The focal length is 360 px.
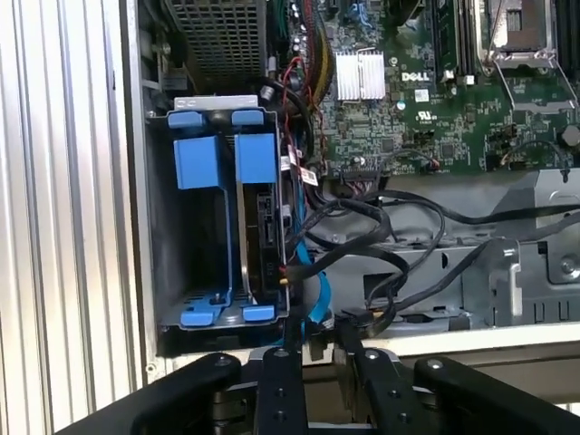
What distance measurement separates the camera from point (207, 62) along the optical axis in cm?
26.0

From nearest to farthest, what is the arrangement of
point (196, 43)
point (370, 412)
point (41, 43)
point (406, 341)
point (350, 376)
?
point (370, 412) < point (350, 376) < point (406, 341) < point (196, 43) < point (41, 43)

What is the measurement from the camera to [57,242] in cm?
32.9

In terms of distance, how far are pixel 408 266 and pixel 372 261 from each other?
0.081 feet

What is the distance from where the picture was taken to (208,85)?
300mm

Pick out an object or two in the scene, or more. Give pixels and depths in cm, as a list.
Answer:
- disk (263, 235): 19.7 cm

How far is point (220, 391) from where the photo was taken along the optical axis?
0.092 meters

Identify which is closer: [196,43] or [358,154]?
[196,43]

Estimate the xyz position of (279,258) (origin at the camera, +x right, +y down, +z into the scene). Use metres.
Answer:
(-0.005, 0.020, 0.193)

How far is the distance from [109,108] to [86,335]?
0.213 m

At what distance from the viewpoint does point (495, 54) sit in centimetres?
34.0

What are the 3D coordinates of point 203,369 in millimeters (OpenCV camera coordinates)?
(-23, 39, 95)

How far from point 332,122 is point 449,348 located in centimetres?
21.9

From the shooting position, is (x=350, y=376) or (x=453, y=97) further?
(x=453, y=97)

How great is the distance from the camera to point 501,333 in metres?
0.189

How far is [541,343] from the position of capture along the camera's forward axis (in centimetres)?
19.1

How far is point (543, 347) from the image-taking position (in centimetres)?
19.1

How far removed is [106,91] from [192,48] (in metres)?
0.145
